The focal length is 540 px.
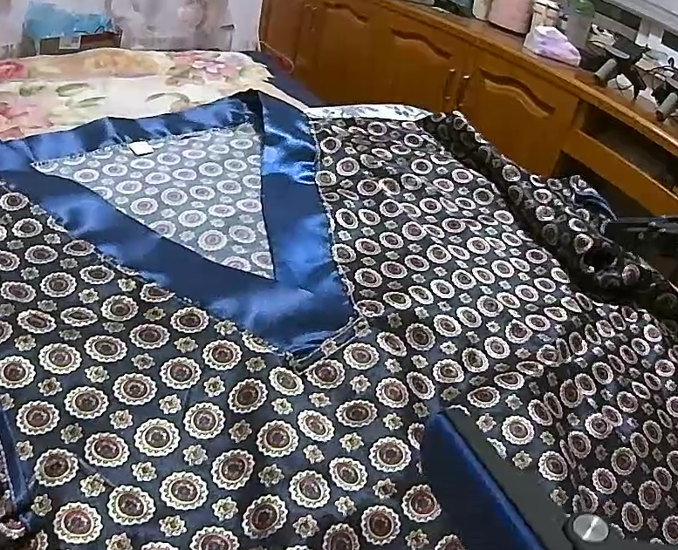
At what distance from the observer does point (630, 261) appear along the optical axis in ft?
1.170

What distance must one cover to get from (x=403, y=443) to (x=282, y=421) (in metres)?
0.049

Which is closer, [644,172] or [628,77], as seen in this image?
[644,172]

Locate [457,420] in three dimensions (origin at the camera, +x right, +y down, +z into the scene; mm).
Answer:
(26, 30, 107)

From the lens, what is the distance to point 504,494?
0.278 ft

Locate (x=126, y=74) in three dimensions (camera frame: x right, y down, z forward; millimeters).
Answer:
(-517, -512, 1211)

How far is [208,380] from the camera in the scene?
0.668ft

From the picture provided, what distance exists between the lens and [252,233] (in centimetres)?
29.6

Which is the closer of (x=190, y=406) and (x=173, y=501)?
(x=173, y=501)

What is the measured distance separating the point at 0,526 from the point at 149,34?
215.2cm

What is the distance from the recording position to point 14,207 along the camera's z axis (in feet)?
0.811

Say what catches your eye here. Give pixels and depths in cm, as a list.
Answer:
- wooden cabinet (458, 65): 150.8 cm
- blue V-neck collar (204, 239): 27.9 cm

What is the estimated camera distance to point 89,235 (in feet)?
0.834

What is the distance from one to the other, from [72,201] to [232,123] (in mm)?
166

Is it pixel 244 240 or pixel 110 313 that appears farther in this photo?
pixel 244 240

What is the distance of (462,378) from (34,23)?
1983 millimetres

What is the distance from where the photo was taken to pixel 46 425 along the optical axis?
0.165m

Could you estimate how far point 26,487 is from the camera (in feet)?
0.468
